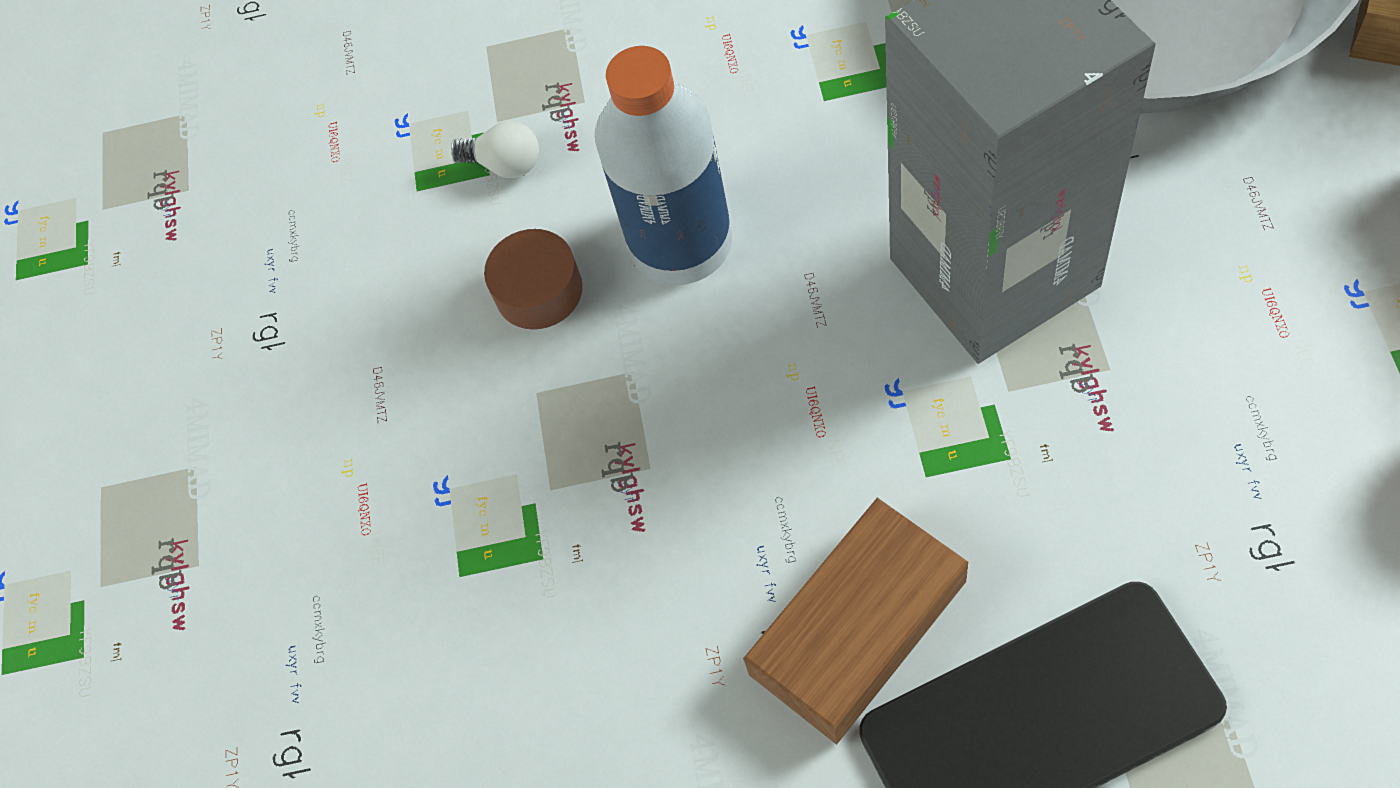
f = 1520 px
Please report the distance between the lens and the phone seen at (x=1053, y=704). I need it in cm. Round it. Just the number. 68
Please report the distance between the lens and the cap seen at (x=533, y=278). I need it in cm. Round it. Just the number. 79
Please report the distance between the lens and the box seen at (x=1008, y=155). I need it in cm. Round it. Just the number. 61
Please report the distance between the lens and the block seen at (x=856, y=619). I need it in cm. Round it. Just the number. 68
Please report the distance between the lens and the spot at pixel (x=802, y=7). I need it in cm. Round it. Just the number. 88
